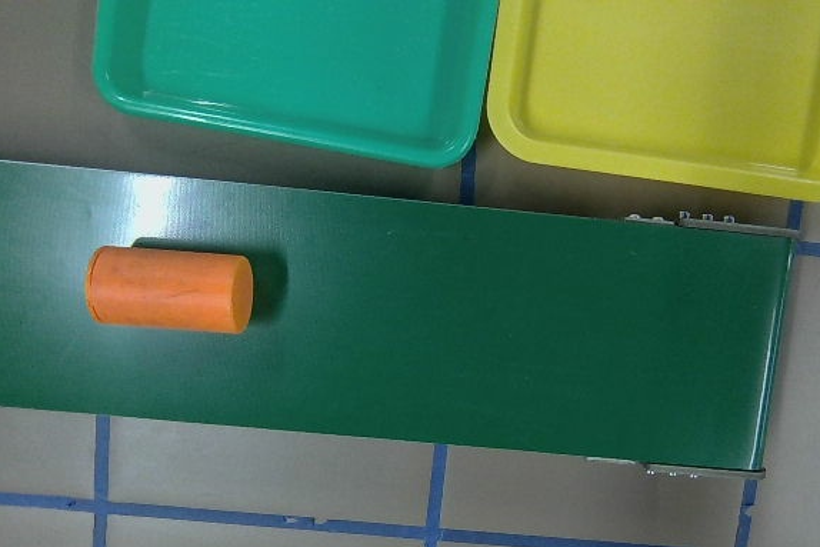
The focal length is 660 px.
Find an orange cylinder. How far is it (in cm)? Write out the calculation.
Location: (137, 286)
Opposite edges: (166, 327), (172, 250)
Span in pixels = sqrt((172 - 166)^2 + (327 - 250)^2) = 77 px
Actual span: about 4.5 cm
Depth = focal length * actual span / span in pixels = 660 * 4.5 / 77 = 38.6 cm
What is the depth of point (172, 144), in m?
0.458
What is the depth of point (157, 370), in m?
0.415
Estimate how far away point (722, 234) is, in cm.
40.9
